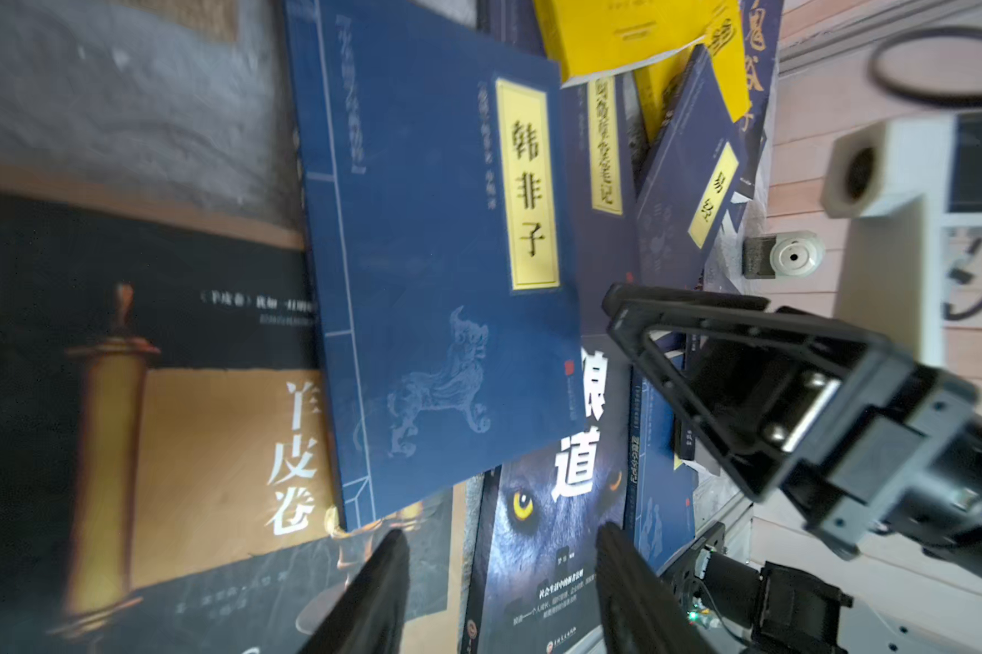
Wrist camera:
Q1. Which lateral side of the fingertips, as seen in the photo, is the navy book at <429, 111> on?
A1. left

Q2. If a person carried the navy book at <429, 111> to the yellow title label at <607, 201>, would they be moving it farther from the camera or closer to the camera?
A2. farther

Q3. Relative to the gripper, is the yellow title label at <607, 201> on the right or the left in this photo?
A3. right

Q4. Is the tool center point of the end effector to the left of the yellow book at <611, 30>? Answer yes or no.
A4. yes

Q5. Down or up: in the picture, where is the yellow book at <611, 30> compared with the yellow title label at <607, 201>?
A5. up

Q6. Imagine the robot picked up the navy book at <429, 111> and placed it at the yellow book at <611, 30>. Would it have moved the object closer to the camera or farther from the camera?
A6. farther

